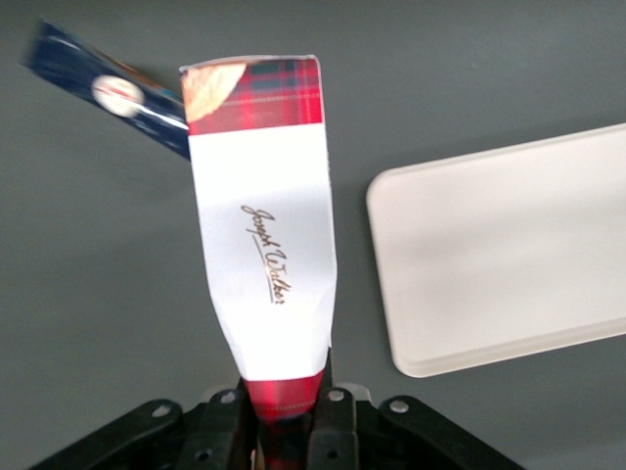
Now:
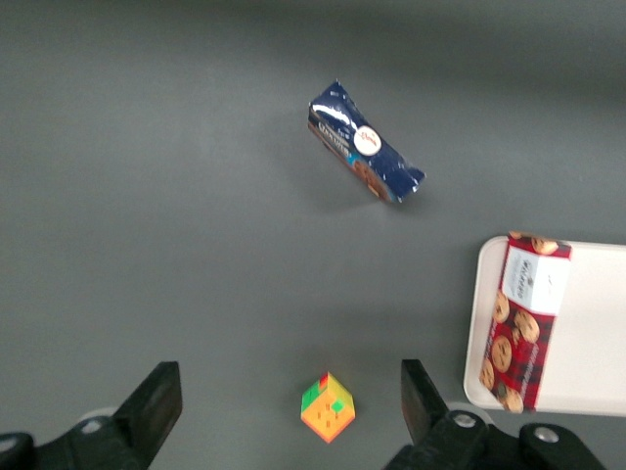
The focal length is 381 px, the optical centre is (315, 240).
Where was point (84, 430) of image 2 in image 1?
on the gripper
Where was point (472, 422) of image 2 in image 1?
on the gripper
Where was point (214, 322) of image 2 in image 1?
[69, 361]
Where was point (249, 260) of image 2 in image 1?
[82, 278]
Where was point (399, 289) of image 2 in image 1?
hidden
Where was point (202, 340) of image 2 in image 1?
[63, 384]
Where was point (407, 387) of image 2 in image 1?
on the gripper
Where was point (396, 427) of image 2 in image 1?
hidden
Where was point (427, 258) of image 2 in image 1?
hidden
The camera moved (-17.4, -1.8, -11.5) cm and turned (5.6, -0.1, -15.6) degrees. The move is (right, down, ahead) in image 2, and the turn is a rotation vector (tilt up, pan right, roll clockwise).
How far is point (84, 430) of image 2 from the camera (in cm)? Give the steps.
Same point in image 1: it moves with the camera, so can't triangulate
Depth by eye ≈ 10.2 cm
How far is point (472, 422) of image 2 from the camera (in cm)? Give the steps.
Same point in image 1: it moves with the camera, so can't triangulate
Depth by eye ≈ 10.0 cm
